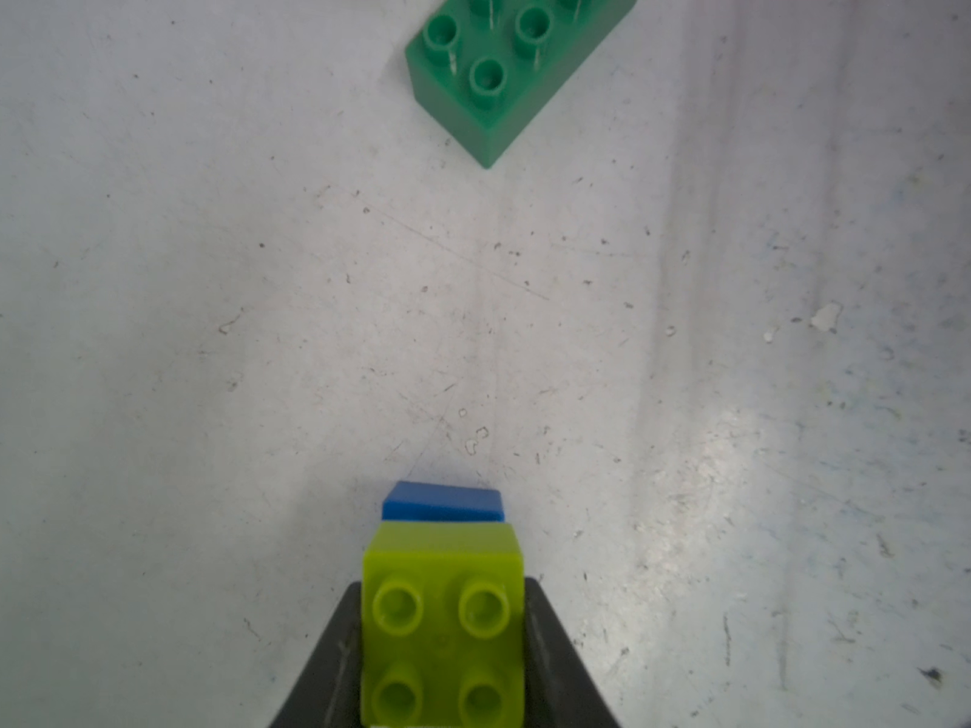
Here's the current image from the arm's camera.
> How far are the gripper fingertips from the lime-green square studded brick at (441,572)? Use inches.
Approx. 1 in.
